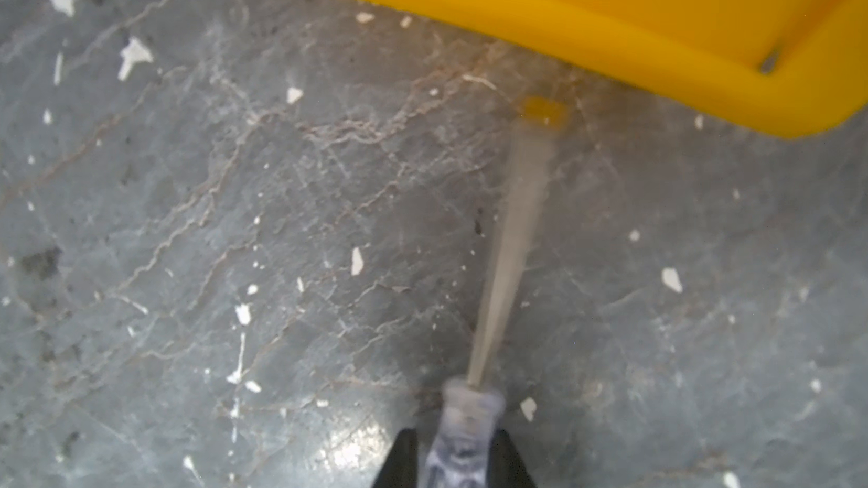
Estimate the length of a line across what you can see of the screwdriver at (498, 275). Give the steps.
Physical size ≈ 7.4 cm
Edges: (469, 385), (546, 98)
Size in pixels = √((546 - 469)² + (385 - 98)²) = 297 px
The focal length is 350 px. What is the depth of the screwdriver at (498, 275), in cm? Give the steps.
Depth = focal length × physical size / size in pixels = 350 × 7.4 / 297 = 8.7 cm
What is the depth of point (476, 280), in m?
0.095
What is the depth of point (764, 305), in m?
0.091
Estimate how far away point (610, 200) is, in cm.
9.1
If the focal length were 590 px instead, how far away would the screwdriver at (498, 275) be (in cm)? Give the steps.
Depth = focal length × physical size / size in pixels = 590 × 7.4 / 297 = 14.7 cm
